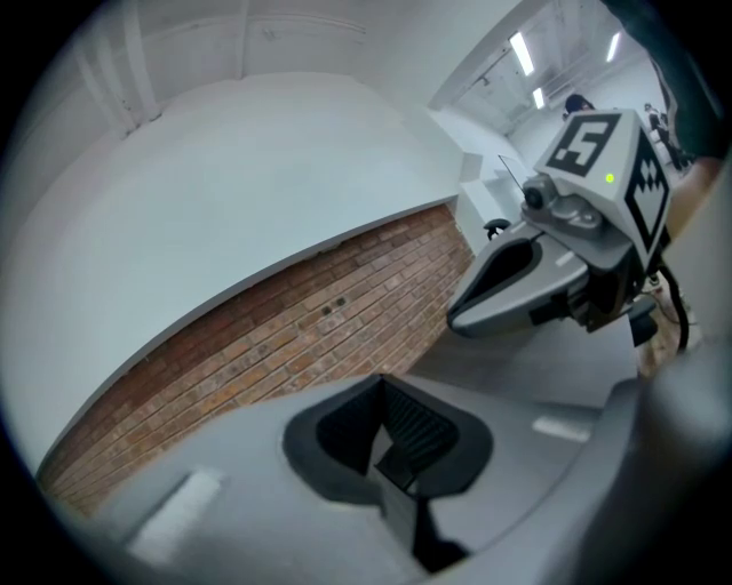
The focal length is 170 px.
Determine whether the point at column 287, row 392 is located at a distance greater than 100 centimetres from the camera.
no
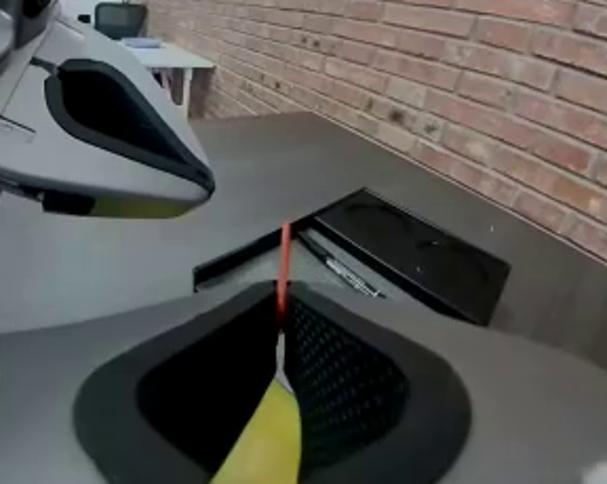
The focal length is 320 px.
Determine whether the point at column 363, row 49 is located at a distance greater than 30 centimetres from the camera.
yes
